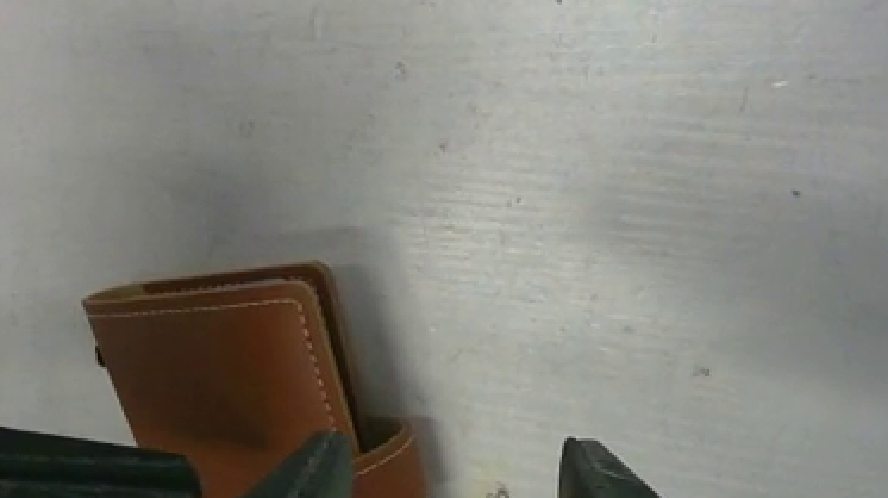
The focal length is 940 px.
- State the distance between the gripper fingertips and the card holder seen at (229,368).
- The gap from the gripper tips to the card holder seen at (229,368) is around 8.9 centimeters.
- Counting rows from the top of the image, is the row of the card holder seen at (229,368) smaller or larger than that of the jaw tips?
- The row number is smaller for the card holder seen at (229,368).
